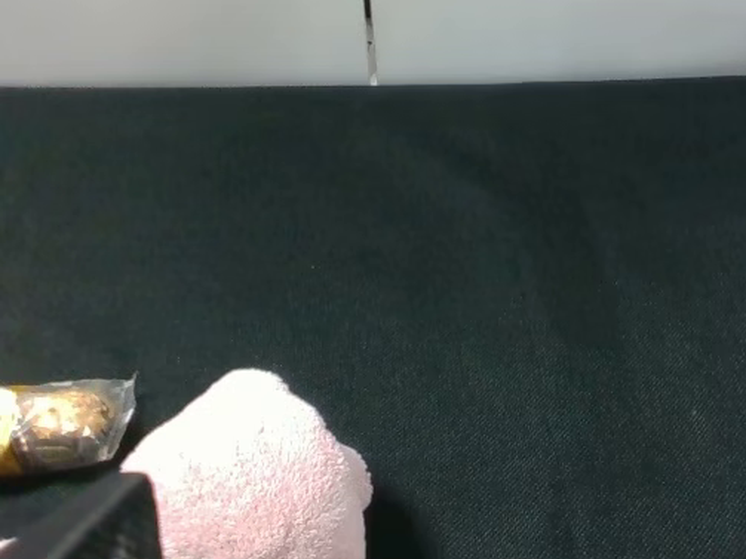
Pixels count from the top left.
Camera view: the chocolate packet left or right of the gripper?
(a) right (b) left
(b)

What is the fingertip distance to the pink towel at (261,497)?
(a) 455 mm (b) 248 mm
(b)

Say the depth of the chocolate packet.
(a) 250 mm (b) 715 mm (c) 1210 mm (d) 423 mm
(d)

